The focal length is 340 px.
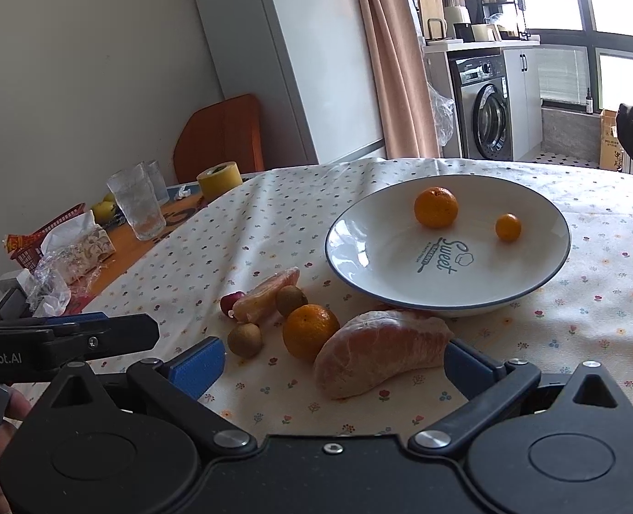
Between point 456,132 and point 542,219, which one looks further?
point 456,132

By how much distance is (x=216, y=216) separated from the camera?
0.504 metres

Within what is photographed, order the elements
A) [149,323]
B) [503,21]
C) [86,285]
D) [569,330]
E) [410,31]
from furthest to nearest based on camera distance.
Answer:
[503,21]
[410,31]
[86,285]
[569,330]
[149,323]

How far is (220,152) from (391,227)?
1.027 metres

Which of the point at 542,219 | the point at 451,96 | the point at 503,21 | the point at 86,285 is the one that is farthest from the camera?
the point at 503,21

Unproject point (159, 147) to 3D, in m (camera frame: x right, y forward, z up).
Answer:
(-0.638, 1.228, 0.441)

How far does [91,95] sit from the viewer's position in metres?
0.983

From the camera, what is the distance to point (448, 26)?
157.4cm

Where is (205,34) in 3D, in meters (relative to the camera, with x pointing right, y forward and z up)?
(-0.478, 1.164, 0.932)

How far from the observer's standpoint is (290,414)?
195 millimetres

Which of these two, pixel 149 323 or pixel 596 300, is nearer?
pixel 149 323

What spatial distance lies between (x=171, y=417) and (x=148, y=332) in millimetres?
107

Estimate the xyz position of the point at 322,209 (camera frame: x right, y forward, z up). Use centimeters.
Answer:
(0.7, 43.6, 6.1)

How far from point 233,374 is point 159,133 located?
1270mm

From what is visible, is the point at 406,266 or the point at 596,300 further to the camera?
the point at 406,266

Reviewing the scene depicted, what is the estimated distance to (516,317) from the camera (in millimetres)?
205

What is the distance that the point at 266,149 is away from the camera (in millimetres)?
1211

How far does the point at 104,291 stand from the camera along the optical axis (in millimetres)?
392

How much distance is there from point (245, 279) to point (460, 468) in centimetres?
30.5

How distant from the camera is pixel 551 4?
1528 mm

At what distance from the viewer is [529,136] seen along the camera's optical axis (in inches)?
77.12

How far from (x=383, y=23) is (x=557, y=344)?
3.941ft

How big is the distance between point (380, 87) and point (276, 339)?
1115 mm
